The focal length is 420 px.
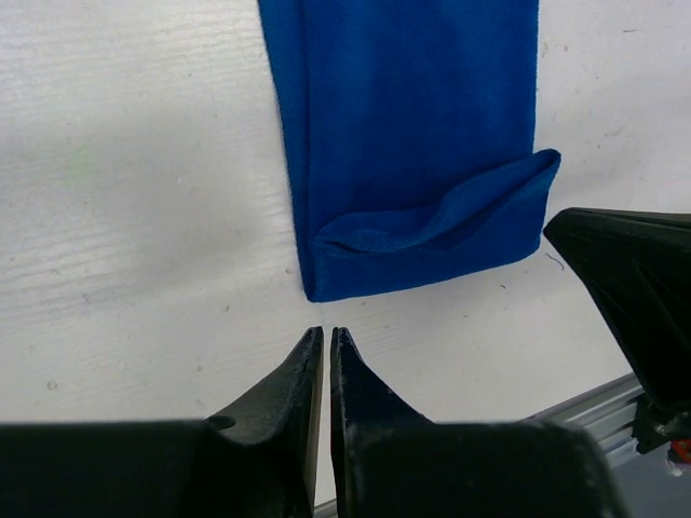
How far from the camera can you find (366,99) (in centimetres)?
19.8

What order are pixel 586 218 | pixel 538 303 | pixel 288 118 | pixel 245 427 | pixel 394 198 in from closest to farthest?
pixel 245 427, pixel 586 218, pixel 288 118, pixel 394 198, pixel 538 303

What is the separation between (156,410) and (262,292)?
0.084m

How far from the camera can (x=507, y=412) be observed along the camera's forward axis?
12.83 inches

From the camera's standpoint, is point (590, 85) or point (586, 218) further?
point (590, 85)

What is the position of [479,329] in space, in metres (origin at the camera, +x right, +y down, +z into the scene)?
(0.086, 0.045, 0.284)

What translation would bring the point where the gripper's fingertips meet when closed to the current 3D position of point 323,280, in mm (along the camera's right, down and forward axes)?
(-7, -15, 71)

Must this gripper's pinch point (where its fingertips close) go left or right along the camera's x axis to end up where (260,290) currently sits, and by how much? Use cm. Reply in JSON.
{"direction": "left", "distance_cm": 3.9}

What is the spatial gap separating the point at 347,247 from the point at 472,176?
81 millimetres

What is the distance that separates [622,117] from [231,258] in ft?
0.842

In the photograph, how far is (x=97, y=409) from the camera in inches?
8.13

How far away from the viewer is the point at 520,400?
0.327 meters

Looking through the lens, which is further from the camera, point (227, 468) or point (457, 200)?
point (457, 200)

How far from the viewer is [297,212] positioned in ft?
0.679

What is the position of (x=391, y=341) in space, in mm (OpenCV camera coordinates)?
(24, 49, 260)

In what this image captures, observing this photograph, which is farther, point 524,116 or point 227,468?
point 524,116

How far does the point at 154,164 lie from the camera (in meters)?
0.180

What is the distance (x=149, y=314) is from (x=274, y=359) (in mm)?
70

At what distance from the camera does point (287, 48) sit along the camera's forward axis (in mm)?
181

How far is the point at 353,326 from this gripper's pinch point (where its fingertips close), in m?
0.099

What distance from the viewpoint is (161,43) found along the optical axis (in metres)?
0.166

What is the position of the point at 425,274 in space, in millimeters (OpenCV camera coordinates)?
(42, 7, 241)

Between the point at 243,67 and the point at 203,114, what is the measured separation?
0.027m

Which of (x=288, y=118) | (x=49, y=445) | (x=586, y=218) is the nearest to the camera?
(x=49, y=445)

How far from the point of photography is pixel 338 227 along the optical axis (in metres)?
0.209

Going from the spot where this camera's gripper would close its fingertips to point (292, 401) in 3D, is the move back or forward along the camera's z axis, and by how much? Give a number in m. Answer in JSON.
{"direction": "back", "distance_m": 0.065}

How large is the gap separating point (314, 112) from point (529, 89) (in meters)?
0.122
